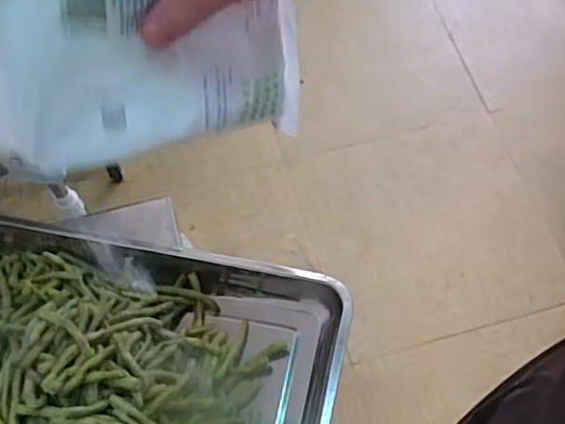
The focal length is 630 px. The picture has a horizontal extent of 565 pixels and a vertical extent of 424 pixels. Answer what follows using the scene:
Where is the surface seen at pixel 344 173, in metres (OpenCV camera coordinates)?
(0.155, -0.090, 1.586)

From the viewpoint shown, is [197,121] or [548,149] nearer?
[197,121]

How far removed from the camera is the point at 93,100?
0.327 m

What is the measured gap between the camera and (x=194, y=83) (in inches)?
13.62

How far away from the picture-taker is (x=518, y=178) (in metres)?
1.559

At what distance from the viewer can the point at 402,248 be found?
1.497 meters

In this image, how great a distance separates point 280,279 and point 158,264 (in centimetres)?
13.5

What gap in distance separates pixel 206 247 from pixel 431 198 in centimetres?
56.3

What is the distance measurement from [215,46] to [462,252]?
4.083 feet

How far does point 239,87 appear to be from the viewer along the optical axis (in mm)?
353

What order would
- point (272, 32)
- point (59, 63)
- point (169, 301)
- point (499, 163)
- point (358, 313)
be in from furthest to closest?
point (499, 163) > point (358, 313) > point (169, 301) > point (272, 32) > point (59, 63)

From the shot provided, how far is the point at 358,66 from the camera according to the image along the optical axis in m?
1.661

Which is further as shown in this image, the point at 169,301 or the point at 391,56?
the point at 391,56

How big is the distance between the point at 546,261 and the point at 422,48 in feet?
2.113

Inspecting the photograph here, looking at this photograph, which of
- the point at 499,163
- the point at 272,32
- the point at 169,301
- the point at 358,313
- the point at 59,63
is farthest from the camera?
the point at 499,163

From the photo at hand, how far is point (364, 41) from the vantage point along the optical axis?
1817mm

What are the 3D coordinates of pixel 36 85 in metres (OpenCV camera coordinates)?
(-0.115, -0.058, 0.311)

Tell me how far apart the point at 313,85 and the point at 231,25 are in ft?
4.403

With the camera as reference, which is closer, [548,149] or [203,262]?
[203,262]

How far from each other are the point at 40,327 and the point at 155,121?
1.155ft

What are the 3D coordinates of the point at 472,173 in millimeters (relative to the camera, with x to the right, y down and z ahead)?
(473, -92, 1583)

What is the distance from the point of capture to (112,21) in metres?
0.306

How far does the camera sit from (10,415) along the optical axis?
55.9 centimetres
